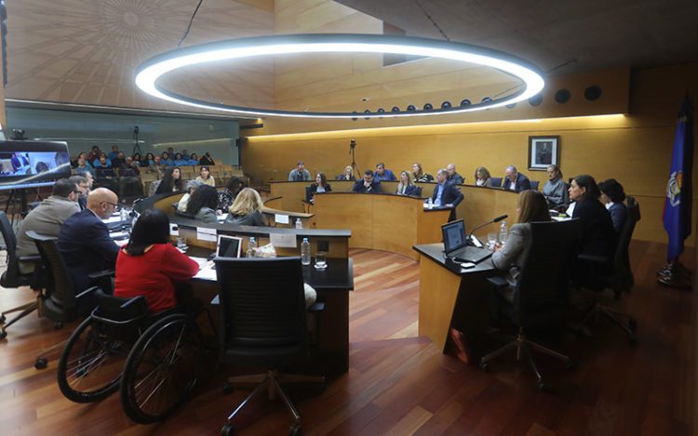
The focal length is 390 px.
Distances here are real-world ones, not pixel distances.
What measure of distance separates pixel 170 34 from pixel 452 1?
368 inches

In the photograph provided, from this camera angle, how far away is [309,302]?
7.00ft

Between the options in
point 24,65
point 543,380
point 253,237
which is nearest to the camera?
point 543,380

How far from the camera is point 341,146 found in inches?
476

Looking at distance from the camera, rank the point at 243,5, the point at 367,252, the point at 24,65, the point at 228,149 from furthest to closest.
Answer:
1. the point at 228,149
2. the point at 243,5
3. the point at 24,65
4. the point at 367,252

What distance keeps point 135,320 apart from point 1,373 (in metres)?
1.36

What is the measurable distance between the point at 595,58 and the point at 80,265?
23.7ft

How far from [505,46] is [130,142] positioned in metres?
12.3

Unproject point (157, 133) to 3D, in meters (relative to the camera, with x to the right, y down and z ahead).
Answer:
(-6.84, -3.03, 13.86)

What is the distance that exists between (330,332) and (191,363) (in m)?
0.95

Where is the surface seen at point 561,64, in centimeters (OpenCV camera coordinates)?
(358, -258, 651)

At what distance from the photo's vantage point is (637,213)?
332cm

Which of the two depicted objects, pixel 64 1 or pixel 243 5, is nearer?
pixel 64 1

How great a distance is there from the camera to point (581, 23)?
446 cm

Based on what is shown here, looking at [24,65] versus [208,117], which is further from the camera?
[208,117]

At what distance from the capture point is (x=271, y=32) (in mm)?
12750

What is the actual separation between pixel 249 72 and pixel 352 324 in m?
11.2

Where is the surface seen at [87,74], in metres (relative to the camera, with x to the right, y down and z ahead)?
(-6.42, -3.51, 9.49)

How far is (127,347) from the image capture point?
8.70 feet

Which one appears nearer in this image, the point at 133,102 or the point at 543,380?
the point at 543,380

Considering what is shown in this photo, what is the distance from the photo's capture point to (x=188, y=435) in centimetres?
205

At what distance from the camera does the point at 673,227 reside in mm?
4273

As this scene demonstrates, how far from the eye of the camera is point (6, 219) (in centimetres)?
302
